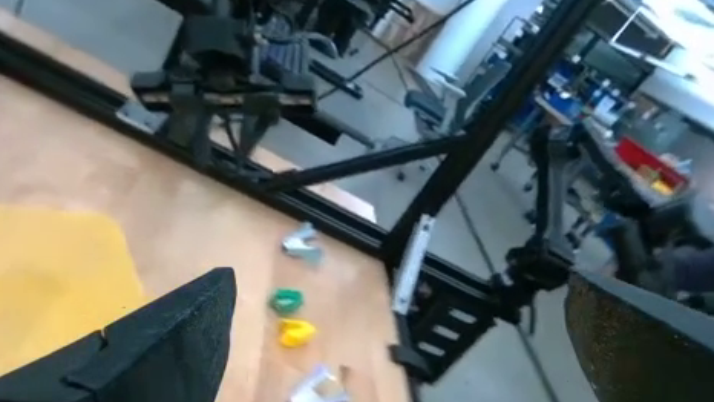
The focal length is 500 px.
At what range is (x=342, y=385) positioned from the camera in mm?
518

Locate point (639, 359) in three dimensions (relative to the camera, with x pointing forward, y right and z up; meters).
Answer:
(0.083, 0.047, -0.026)

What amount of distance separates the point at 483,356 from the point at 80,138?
241.6 centimetres

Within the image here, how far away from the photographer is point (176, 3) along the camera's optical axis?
0.913 meters

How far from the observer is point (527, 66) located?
66.2 centimetres

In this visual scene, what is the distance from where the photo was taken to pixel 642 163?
13.994 feet

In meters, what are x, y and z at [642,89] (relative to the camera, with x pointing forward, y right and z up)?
(4.977, 2.864, 1.115)

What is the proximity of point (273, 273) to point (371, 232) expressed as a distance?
244 millimetres

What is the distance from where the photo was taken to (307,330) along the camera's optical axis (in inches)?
20.84

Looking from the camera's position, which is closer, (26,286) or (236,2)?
(26,286)

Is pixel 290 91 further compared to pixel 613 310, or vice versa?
pixel 290 91

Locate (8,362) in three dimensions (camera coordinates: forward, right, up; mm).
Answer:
(348, -249, -116)

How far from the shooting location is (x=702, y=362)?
0.230 feet

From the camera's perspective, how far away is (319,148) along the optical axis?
1.063 m

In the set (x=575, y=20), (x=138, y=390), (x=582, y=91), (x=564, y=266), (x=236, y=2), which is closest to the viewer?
(x=138, y=390)

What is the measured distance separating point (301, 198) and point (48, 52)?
417 millimetres

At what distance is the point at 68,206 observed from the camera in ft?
1.643

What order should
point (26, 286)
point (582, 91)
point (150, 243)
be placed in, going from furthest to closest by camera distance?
point (582, 91), point (150, 243), point (26, 286)

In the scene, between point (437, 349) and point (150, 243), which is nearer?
point (150, 243)

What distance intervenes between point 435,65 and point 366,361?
4767 millimetres

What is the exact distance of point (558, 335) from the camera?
3371mm

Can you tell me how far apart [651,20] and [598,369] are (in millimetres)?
5829

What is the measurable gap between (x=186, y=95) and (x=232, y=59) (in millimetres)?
58
